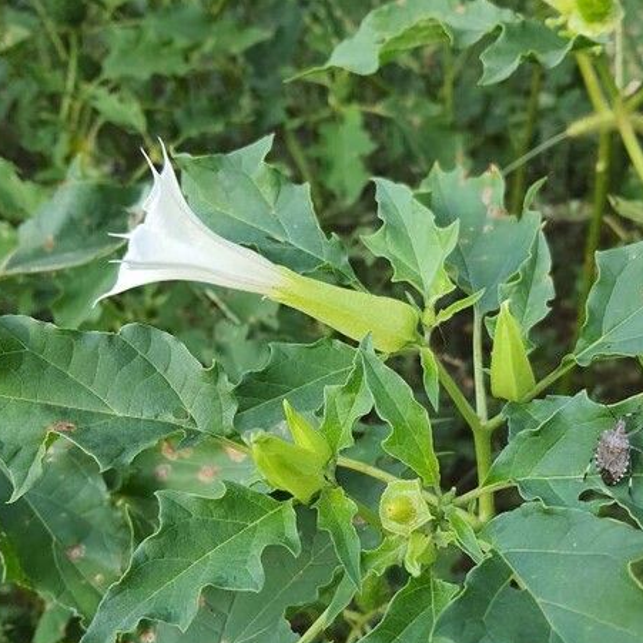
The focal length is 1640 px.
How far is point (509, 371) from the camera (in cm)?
41.4
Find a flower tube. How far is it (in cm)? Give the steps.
Location: (248, 270)
Opposite edges: (134, 230), (417, 335)
Span in the image = sqrt((417 - 134)^2 + (335 - 230)^2) = 302 px
True span ≈ 7.7 cm
Depth = focal length * true span / span in the image = 1640 * 7.7 / 302 = 41.8 cm
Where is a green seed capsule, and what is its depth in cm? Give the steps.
Location: (404, 508)
Opposite edges: (399, 535), (407, 479)
Span in the image = sqrt((407 - 399)^2 + (535 - 479)^2) = 57 px
True span ≈ 1.3 cm
Depth = focal length * true span / span in the image = 1640 * 1.3 / 57 = 37.4 cm
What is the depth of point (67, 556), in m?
0.474
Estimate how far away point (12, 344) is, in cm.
41.3
